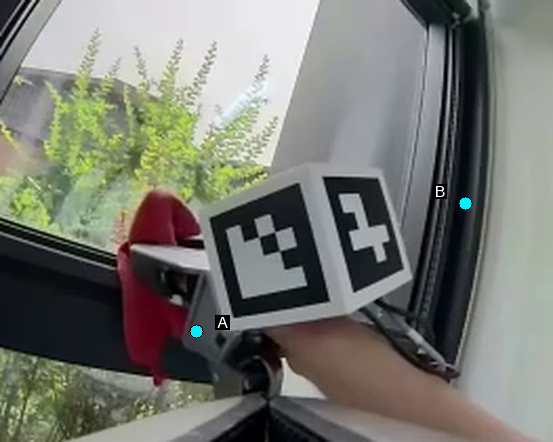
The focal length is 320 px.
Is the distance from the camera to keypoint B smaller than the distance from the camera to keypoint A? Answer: No.
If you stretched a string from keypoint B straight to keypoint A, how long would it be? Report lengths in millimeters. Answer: Best guess: 569 mm.
